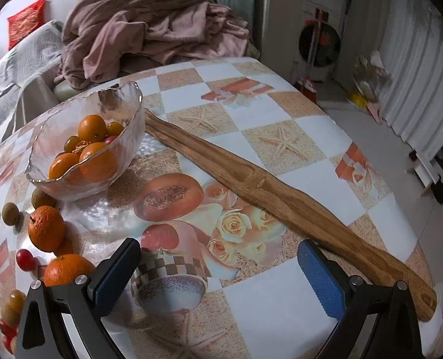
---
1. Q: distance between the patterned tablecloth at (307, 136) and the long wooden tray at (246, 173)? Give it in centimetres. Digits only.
9.1
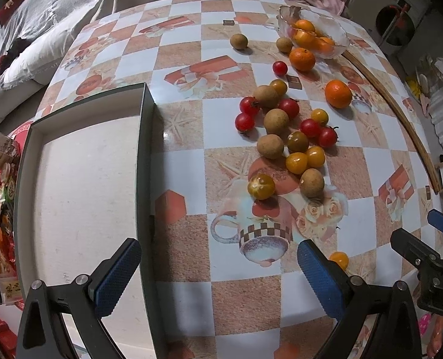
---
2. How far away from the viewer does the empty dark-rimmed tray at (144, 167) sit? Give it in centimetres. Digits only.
15.3
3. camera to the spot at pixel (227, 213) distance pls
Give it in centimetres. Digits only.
16.6
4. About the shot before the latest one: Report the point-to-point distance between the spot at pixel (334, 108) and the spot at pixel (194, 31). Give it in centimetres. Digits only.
137.3
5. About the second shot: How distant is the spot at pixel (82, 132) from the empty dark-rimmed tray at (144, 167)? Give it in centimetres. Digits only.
12.6
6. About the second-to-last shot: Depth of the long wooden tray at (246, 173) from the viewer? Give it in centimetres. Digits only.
13.3
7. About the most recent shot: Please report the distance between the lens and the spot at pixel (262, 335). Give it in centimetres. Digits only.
13.4
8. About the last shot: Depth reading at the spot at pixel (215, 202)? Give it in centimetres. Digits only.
16.9
